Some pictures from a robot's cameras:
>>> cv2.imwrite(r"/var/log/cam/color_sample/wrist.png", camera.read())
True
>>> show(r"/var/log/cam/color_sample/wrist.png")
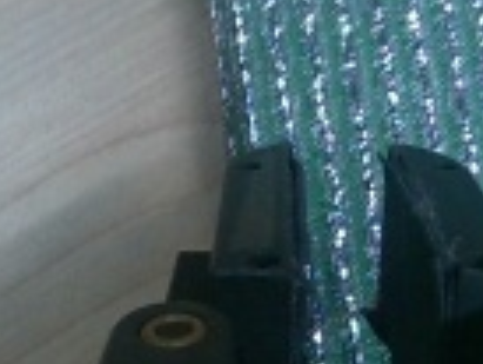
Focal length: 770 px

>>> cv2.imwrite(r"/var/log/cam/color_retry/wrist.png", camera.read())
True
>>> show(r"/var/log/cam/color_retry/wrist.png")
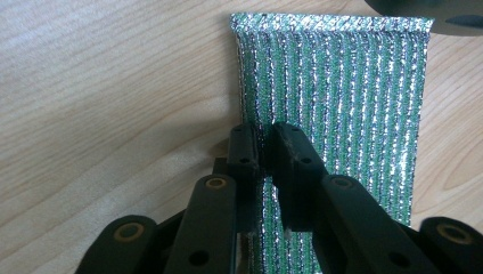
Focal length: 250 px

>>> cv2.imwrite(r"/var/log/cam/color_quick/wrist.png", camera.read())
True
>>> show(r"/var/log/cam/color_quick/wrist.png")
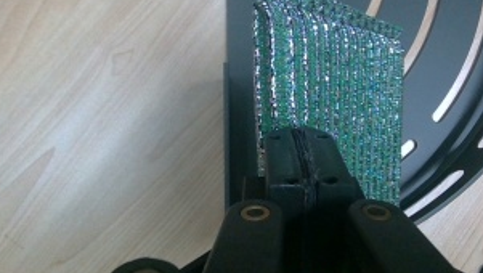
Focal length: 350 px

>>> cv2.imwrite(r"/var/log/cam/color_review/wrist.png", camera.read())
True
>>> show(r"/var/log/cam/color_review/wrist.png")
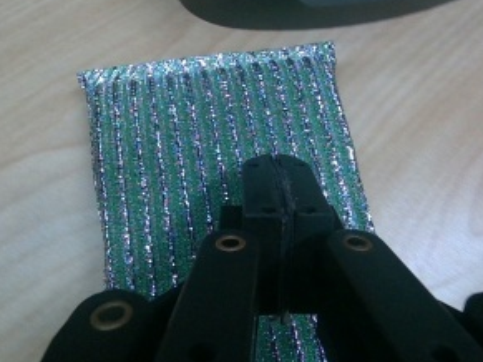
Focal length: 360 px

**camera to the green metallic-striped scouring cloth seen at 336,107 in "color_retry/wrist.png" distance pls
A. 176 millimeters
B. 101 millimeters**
B

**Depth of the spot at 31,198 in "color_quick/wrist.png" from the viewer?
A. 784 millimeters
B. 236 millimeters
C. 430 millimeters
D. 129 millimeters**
B

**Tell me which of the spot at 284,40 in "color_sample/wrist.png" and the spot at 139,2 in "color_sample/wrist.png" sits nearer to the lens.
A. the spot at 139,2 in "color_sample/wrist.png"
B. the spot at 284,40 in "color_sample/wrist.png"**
B

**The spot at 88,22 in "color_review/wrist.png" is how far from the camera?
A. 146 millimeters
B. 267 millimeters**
A

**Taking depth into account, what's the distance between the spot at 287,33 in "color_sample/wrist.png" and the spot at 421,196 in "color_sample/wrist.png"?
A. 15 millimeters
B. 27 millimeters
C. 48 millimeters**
C

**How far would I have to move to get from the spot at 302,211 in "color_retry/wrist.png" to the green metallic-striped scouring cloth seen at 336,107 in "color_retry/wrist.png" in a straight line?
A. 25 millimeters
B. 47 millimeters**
B

